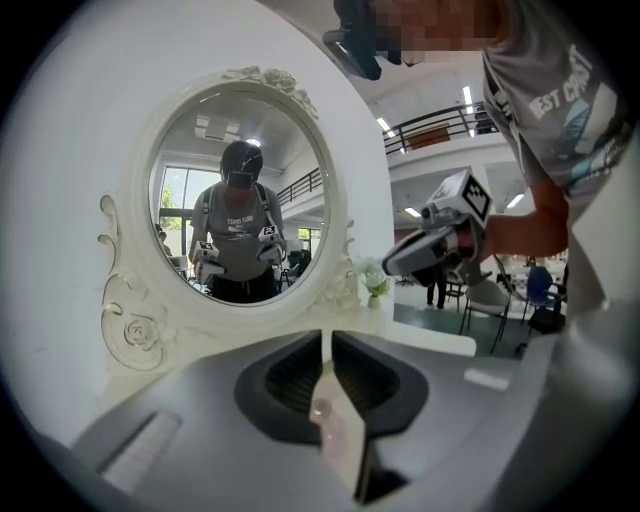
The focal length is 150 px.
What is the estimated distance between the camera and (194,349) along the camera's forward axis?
0.220m

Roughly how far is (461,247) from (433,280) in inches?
2.70

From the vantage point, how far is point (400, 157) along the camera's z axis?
246.3 cm

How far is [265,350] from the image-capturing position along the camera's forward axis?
0.072 metres

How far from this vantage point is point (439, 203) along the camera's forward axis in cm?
20.0

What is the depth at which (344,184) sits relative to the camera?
0.484 metres

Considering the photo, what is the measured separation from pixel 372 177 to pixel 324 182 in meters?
0.435

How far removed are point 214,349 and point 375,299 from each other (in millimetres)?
549

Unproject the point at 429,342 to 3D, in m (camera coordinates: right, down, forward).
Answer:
(0.385, 0.315, 0.437)

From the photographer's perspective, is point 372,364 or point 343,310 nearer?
point 372,364

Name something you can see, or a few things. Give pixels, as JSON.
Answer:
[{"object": "oval mirror", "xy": [240, 199]}]

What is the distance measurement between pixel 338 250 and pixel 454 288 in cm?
395.9

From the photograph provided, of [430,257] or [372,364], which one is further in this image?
[430,257]

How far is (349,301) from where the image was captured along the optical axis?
523 mm

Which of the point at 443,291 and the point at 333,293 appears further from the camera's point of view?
the point at 443,291

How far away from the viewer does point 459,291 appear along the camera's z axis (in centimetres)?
275.7

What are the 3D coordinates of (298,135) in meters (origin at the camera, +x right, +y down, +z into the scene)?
(-0.075, -0.367, 0.385)

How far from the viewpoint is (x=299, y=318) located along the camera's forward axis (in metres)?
0.395
